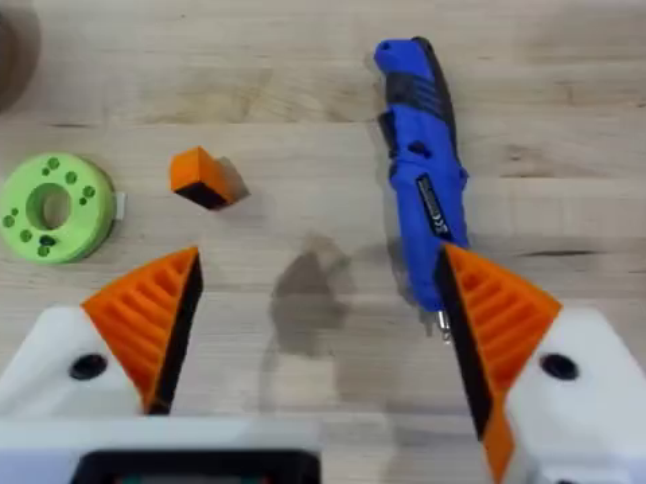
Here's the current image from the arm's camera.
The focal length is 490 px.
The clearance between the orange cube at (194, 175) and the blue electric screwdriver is 4.7 inches.
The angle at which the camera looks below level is 85°.
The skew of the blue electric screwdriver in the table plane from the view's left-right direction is 81°.
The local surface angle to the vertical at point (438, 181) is 78°.
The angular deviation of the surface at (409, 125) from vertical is 72°.
